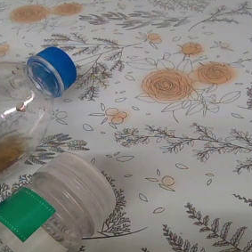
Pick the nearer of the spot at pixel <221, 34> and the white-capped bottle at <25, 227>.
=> the white-capped bottle at <25, 227>
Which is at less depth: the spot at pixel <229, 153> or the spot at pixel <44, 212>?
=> the spot at pixel <44, 212>
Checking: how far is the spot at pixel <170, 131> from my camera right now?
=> 239mm
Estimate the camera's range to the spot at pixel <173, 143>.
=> 231mm
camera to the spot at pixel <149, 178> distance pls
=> 211mm
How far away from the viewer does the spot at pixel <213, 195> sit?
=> 201mm
